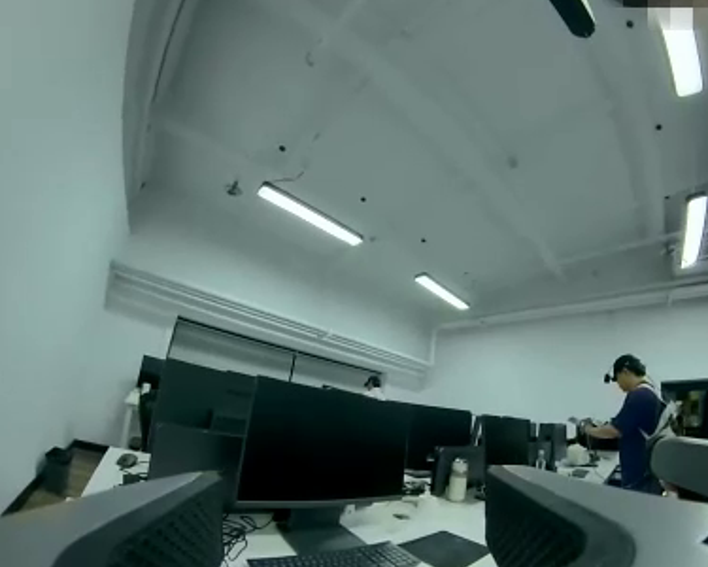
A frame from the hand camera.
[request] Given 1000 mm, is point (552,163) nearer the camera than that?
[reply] no
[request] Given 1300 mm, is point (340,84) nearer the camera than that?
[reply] no
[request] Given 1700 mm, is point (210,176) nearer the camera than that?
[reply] no
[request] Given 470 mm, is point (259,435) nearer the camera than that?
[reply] no
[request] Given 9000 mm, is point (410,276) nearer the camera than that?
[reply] yes
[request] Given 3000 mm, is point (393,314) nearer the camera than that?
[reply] no
